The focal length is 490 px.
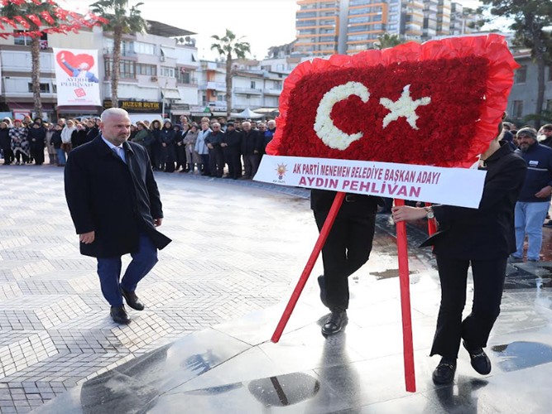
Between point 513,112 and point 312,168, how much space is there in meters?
41.9

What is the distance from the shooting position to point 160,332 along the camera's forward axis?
4051mm

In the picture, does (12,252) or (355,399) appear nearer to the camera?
(355,399)

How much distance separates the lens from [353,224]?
3.90 meters

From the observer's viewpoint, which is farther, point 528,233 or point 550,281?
point 528,233

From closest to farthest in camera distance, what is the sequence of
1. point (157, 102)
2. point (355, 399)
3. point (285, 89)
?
point (355, 399) < point (285, 89) < point (157, 102)

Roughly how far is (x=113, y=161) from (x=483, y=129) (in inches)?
110

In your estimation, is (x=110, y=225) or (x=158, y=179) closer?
(x=110, y=225)

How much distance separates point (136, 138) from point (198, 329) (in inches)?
541

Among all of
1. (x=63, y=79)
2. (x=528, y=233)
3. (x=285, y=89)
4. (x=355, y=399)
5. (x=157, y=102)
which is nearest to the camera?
(x=355, y=399)

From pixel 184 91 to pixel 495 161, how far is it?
5840cm

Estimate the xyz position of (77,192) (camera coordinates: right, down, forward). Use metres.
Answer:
(-1.59, -0.12, 3.87)

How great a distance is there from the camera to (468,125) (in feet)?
9.39

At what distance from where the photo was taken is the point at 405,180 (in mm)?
3034

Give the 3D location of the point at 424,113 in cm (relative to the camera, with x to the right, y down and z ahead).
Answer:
(91, -57, 305)

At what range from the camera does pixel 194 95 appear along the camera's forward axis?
59934 millimetres

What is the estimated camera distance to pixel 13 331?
13.0 ft

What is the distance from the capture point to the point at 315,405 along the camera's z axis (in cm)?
295

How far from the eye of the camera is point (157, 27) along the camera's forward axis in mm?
55002

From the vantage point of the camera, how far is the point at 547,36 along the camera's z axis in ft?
107

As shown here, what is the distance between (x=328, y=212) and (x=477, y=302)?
50.6 inches

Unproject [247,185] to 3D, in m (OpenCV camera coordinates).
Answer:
(-0.80, -0.60, 13.91)

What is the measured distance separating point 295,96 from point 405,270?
157cm
